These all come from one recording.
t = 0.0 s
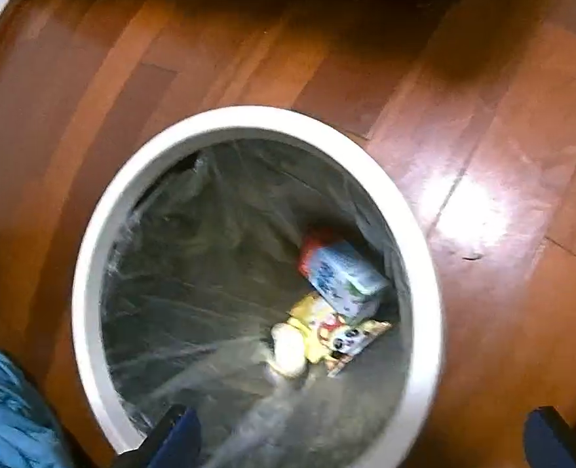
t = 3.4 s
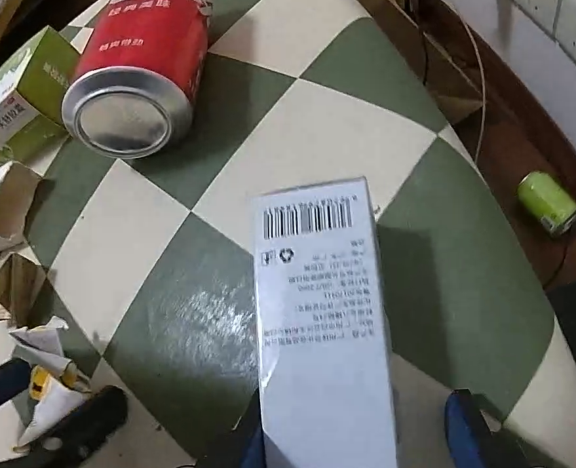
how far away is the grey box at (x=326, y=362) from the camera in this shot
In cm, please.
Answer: 9.7
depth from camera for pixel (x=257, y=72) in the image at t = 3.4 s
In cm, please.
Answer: 19.7
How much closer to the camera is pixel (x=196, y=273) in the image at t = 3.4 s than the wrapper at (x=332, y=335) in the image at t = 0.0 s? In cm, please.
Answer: 21.8
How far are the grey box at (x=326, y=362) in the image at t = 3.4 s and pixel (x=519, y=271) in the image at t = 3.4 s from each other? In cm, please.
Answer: 7.6
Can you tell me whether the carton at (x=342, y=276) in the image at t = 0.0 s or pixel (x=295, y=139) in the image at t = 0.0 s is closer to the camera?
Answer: pixel (x=295, y=139) in the image at t = 0.0 s
